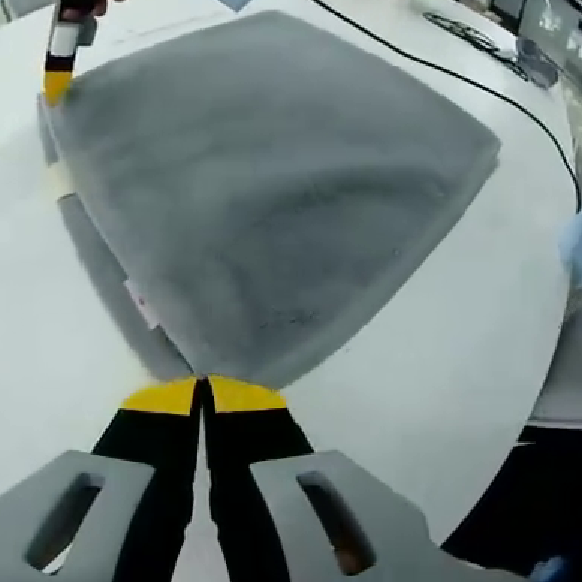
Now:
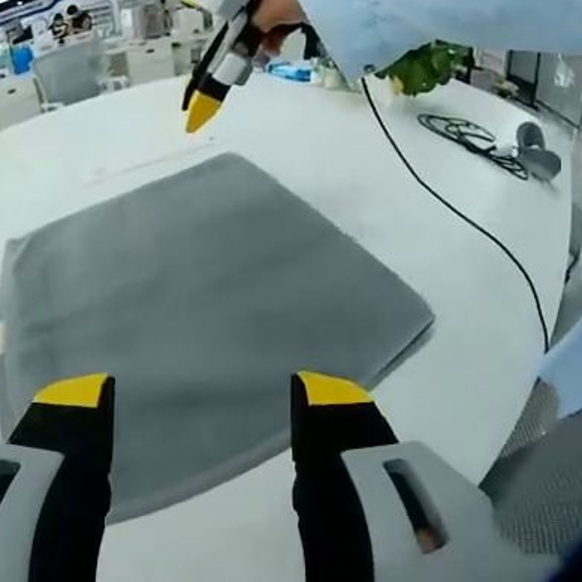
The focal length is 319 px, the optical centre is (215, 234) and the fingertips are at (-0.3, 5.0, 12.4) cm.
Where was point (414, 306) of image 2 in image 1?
[481, 131]
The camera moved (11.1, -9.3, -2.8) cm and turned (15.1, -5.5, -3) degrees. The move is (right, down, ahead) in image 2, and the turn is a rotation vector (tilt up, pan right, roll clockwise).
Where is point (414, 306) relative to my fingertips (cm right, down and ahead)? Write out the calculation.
Match in image 1: (481, 131)
Lens distortion: too large to triangulate
Depth by eye ~ 24.2 cm
Right of the camera ~ 17.9 cm
Down from the camera ~ 6.5 cm
Offset = (right, down, depth) - fingertips = (17.9, 6.5, 24.2) - (-0.3, 5.0, 12.4) = (18.2, 1.5, 11.8) cm
Is that point where the fingertips would close? no
